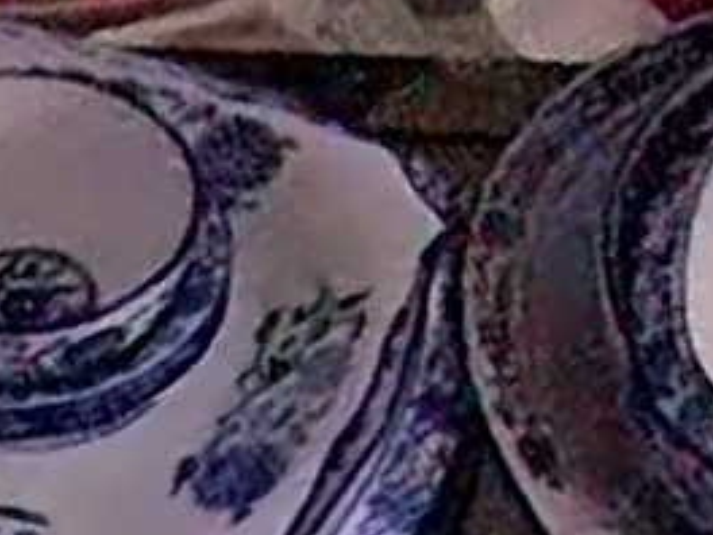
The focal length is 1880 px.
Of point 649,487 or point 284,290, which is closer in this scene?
point 649,487

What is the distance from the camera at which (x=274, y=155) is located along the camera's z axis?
58.0 cm

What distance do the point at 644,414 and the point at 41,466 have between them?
16.1 cm

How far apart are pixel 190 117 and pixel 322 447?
13.4 centimetres

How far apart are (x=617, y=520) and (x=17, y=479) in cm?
15.9

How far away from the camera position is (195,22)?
28.52 inches

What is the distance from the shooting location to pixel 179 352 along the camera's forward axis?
0.479 meters

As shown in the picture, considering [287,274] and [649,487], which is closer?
[649,487]

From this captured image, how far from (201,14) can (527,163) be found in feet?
0.610

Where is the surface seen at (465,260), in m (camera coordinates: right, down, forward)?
(0.033, -0.002, 0.571)

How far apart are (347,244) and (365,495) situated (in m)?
0.085

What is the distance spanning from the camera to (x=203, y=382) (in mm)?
527

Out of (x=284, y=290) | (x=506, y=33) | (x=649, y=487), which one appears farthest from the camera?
(x=506, y=33)

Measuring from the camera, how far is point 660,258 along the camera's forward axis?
525 mm

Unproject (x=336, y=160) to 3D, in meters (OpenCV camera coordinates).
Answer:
(-0.006, -0.033, 0.578)

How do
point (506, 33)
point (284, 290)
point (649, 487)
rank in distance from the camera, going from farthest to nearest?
point (506, 33) > point (284, 290) > point (649, 487)

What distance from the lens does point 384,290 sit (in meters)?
0.539

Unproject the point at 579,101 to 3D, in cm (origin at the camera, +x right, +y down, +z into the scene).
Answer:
(7.0, -5.2, 60.4)

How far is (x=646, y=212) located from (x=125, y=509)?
6.81 inches

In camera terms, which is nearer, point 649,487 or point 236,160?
point 649,487

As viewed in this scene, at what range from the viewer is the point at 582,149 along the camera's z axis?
590mm

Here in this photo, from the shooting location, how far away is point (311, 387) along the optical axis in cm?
51.4

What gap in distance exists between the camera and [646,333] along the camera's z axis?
0.508 metres
